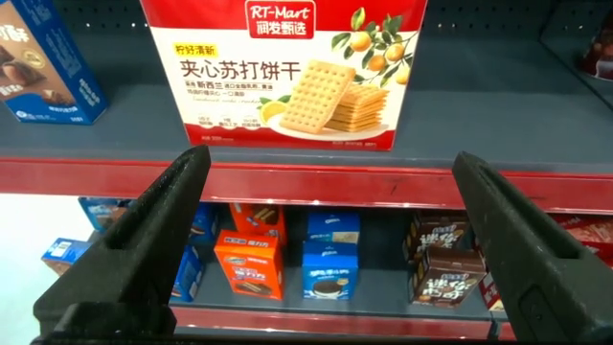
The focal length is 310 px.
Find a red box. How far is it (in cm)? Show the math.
Location: (286, 66)
Endpoints: (167, 75), (409, 75)
Apparent size = 409 − 167 = 242 px
Physical size ≈ 22.5 cm
Depth = focal length × physical size ÷ apparent size = 310 × 22.5 ÷ 242 = 28.8 cm
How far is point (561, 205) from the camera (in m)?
0.33
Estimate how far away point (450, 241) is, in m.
0.61
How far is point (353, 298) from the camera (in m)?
0.64
